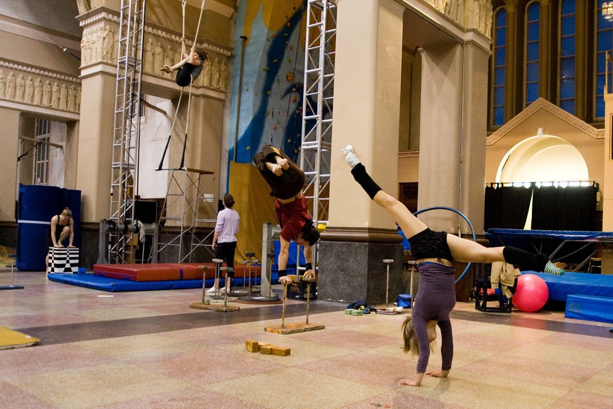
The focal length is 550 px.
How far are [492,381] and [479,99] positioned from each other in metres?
9.45

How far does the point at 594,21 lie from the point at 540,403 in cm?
2378

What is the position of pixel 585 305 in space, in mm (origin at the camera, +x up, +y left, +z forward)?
(-1846, -5094, 9953)

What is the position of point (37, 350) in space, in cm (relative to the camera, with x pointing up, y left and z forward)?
(-155, 285, 577)

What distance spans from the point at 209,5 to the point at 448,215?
11890 millimetres

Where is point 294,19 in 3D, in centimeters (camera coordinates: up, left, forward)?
(657, 44, 1939)

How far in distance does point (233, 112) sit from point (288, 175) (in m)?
13.3

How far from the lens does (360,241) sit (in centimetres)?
1019

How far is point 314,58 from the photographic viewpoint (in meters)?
19.7

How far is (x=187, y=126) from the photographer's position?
61.5ft

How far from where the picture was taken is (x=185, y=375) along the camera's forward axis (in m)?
4.93

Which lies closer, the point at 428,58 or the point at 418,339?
the point at 418,339

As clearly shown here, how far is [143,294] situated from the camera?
11.5 metres

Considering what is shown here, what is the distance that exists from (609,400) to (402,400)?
1.81 m

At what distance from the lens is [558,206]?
846 inches

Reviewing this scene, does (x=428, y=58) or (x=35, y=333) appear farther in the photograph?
(x=428, y=58)

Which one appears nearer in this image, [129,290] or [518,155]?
[129,290]

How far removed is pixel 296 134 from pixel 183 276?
7967 millimetres

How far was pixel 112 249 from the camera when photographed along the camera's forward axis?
55.5 feet

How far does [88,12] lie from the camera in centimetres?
1748

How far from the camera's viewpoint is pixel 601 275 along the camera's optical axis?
40.4ft

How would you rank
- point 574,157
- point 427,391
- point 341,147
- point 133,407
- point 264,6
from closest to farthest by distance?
point 133,407
point 427,391
point 341,147
point 264,6
point 574,157

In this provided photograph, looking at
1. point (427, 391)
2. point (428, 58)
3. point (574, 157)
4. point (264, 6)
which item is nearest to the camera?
point (427, 391)
